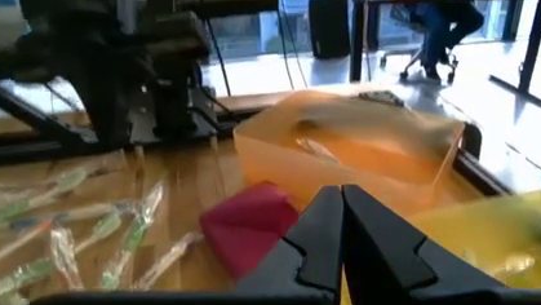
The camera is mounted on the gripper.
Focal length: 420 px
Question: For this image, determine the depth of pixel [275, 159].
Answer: 50.0 centimetres

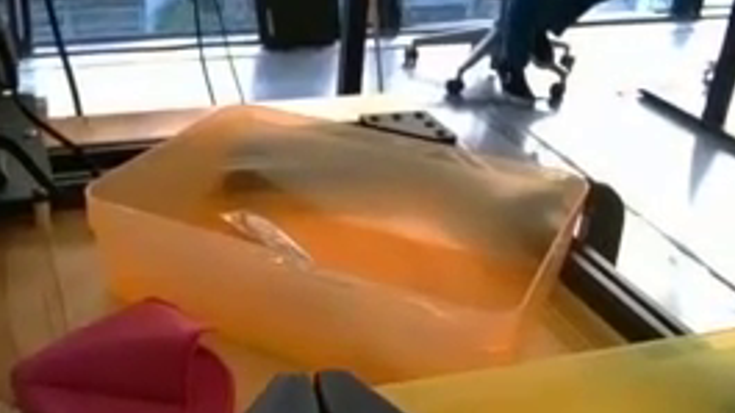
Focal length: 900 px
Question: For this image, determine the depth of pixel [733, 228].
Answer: 269.7 centimetres

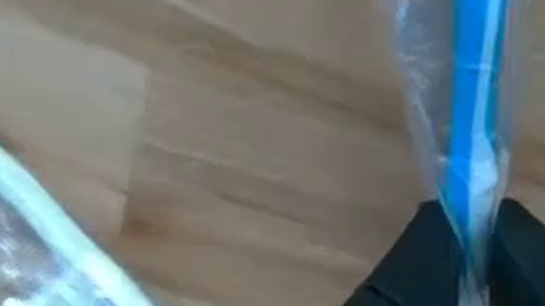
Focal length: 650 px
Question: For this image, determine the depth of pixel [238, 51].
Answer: 11.0 centimetres

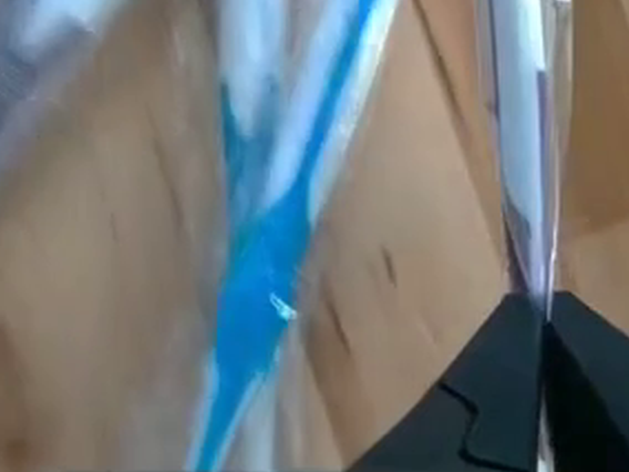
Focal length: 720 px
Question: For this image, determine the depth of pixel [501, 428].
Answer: 6.3 centimetres

